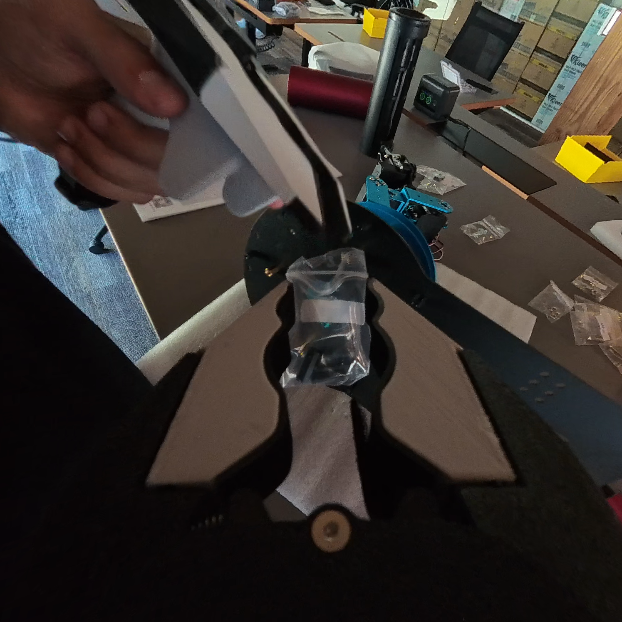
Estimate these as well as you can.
**Determine whether the surface at (310, 247) is located at a distance greater than 0.5 meters from the camera. Answer in JSON.**
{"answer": false}

**Which is closer: the surface at (439, 235), the surface at (259, 378)? Answer in JSON.**
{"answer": "surface at (259, 378)"}

**Of the two, the surface at (125, 92) and the surface at (93, 484), which one is farther back? Answer in JSON.**
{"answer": "surface at (125, 92)"}

**Can you tell how far the surface at (359, 197) is from the camera in m? Answer in JSON.**
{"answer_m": 0.379}

